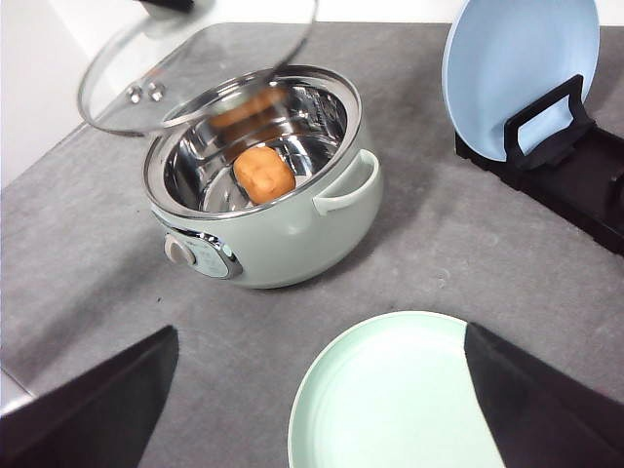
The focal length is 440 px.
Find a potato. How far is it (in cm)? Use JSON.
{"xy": [263, 174], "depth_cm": 47.0}
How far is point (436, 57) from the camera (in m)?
0.695
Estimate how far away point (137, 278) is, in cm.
56.0
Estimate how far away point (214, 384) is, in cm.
43.8
